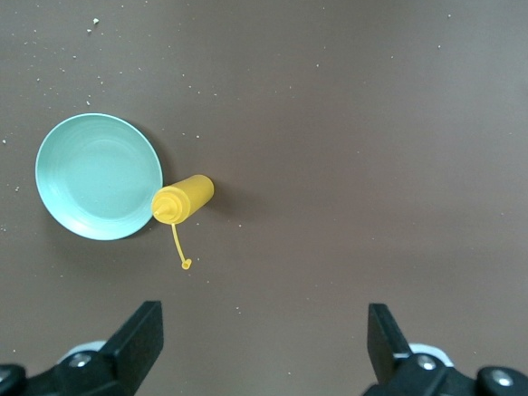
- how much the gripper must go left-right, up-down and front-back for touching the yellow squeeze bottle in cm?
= 12.2 to the left, then 1.0 up, then 26.2 forward
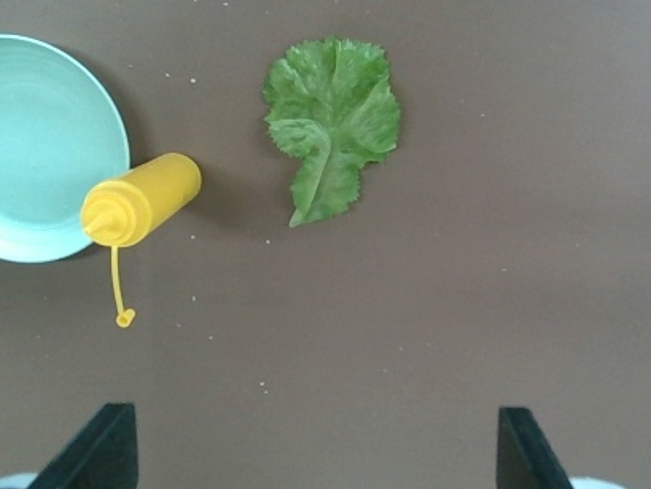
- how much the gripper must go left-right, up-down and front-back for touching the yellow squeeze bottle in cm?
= 14.4 to the left, then 2.3 up, then 24.7 forward
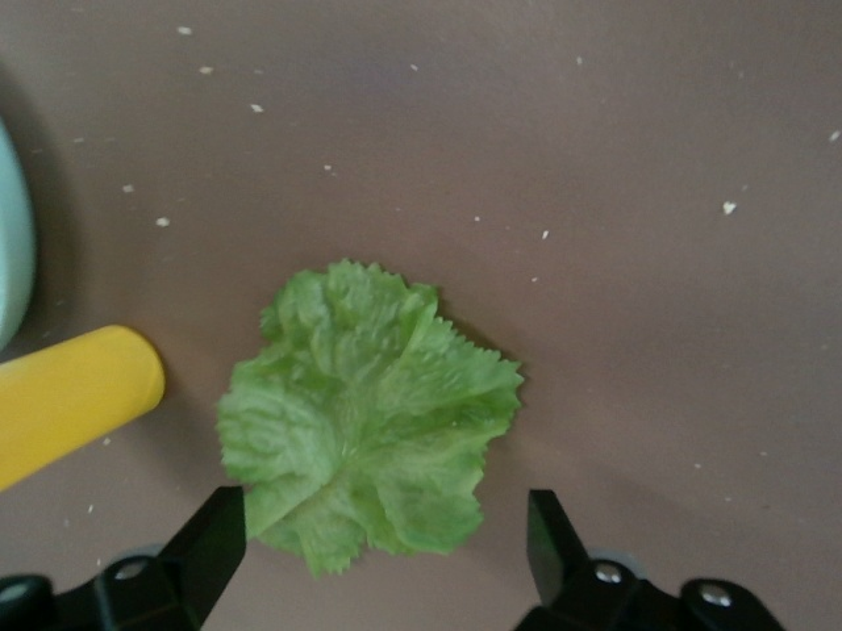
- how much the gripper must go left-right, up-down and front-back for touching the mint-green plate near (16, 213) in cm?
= 17.2 to the left, then 9.9 up, then 7.6 forward
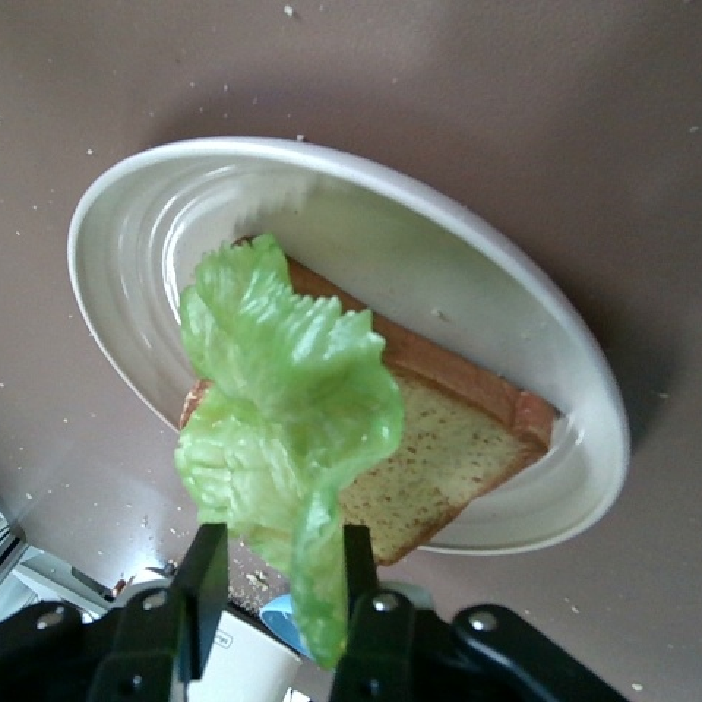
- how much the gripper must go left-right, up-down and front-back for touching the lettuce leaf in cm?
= 0.4 to the right, then 4.7 up, then 1.5 back
